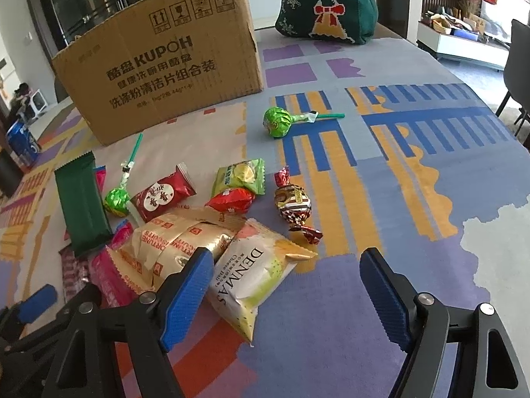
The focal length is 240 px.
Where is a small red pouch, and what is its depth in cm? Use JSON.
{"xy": [230, 201], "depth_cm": 13.8}
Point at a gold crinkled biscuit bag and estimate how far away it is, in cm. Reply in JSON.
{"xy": [176, 243], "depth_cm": 11.2}
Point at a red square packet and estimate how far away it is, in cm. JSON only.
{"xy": [164, 197], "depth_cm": 16.0}
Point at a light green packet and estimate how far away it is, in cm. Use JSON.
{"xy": [241, 176], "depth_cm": 16.4}
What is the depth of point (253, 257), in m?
0.113
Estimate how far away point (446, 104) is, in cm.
21.6
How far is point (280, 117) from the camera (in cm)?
19.1
